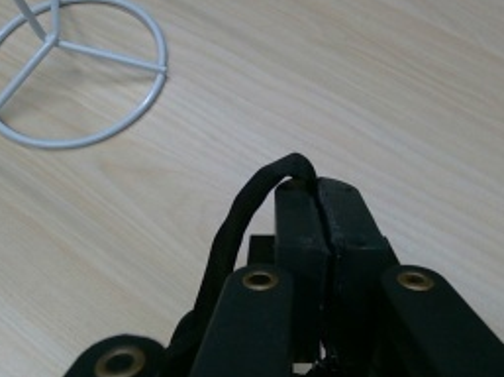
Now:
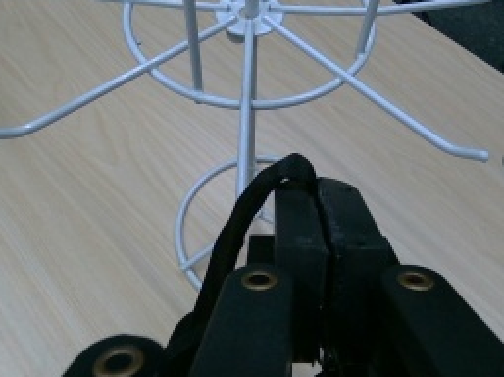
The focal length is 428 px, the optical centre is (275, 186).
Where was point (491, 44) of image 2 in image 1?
out of view
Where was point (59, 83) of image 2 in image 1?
out of view
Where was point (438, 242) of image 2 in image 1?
[269, 43]
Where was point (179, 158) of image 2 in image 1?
out of view
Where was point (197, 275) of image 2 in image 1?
[4, 124]
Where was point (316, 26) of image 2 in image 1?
out of view
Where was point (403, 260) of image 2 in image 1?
[232, 66]
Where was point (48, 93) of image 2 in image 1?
out of view
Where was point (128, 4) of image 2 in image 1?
out of view
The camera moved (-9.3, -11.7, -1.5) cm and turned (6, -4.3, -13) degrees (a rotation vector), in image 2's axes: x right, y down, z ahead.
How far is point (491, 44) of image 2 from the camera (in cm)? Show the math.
In image 1: out of view, so can't triangulate
Estimated depth ~ 136.9 cm
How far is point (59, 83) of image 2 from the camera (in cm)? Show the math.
In image 1: out of view, so can't triangulate
Estimated depth ~ 41.2 cm
